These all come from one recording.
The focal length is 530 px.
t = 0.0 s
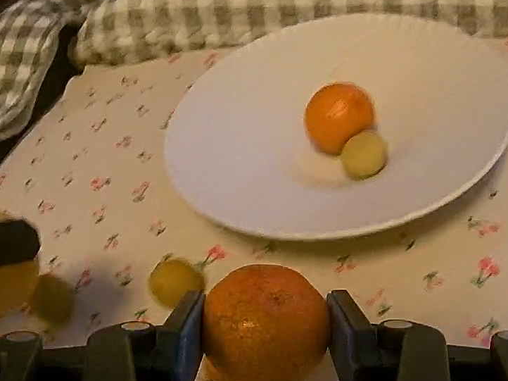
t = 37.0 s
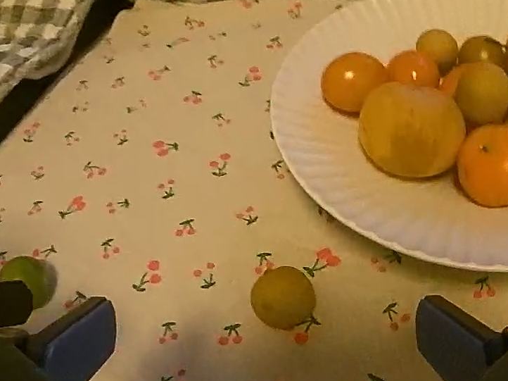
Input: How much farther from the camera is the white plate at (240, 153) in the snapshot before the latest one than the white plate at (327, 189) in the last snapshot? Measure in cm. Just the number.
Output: 10.6
